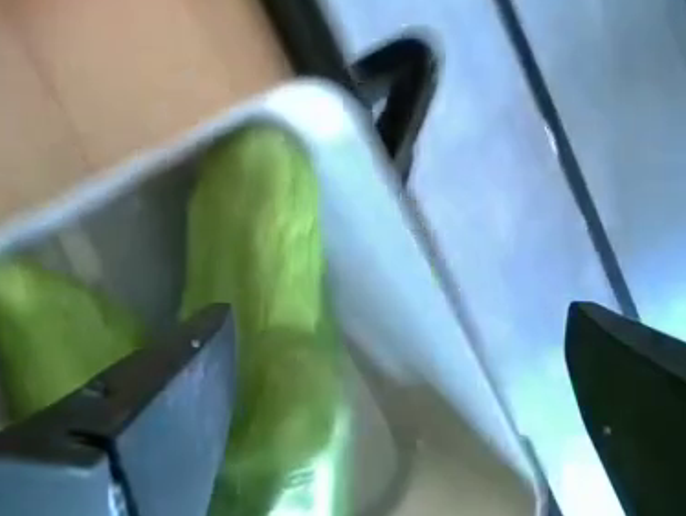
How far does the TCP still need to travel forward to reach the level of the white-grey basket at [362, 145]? 9.6 cm
